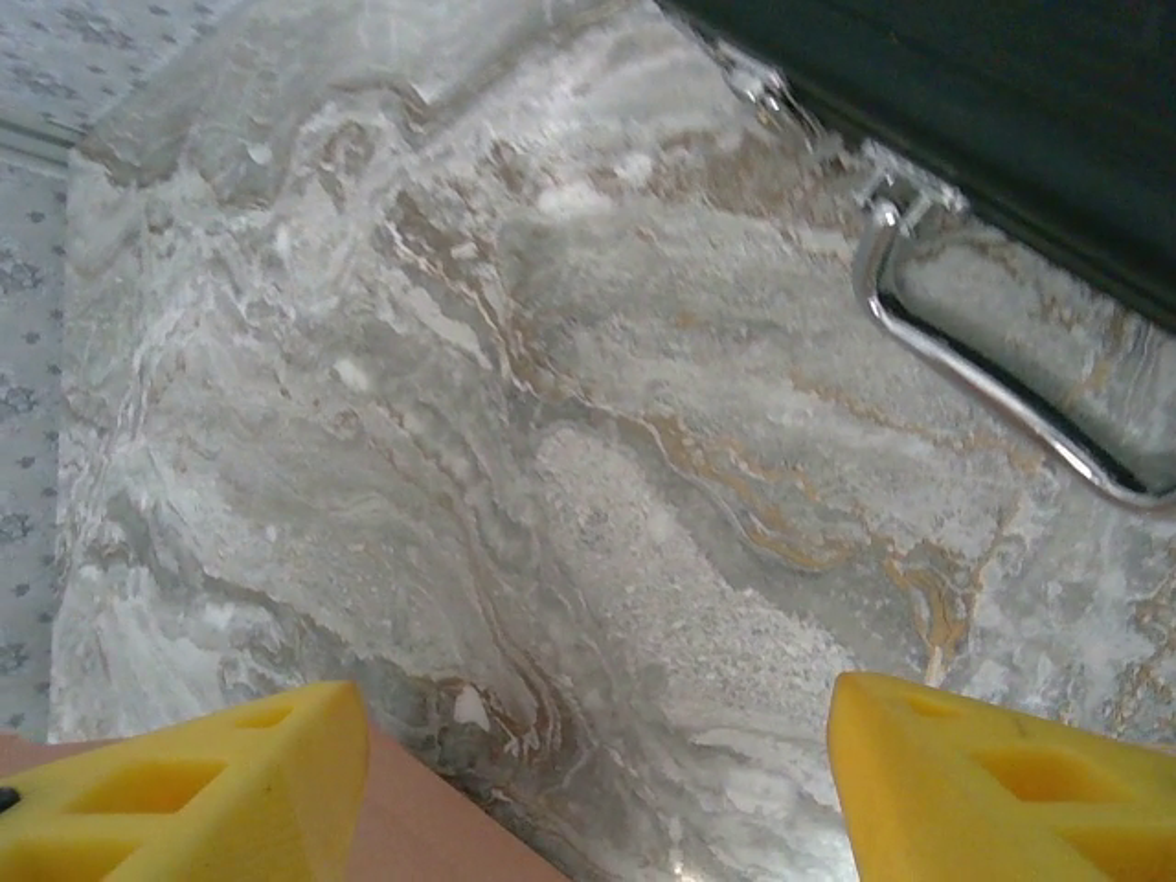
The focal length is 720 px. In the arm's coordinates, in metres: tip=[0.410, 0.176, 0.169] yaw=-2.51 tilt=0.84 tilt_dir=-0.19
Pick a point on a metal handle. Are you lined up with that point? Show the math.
Metal handle: pixel (989, 381)
Where the gripper would land if it went straight down: (901, 613)
Gap right in the image ≈ 0.030 m
Gap up in the image ≈ 0.063 m
Image right, in the arm's axes = (cos(yaw), sin(yaw)) = (cos(-2.51), sin(-2.51)) = (-0.807, -0.590)
Image up, in the arm's axes = (-sin(yaw), cos(yaw)) = (0.590, -0.807)
Move = gap right × image right + gap up × image up = 0.030 × (-0.807, -0.590) + 0.063 × (0.590, -0.807) = (0.013, -0.069) m
Goal = tip + move = (0.410, 0.176) + (0.013, -0.069) = (0.423, 0.107) m
Length of the move = √(0.013² + (-0.069)²) = 0.070 m
Lined up (within 0.02 m)? 0.070 ≥ 0.02, so no
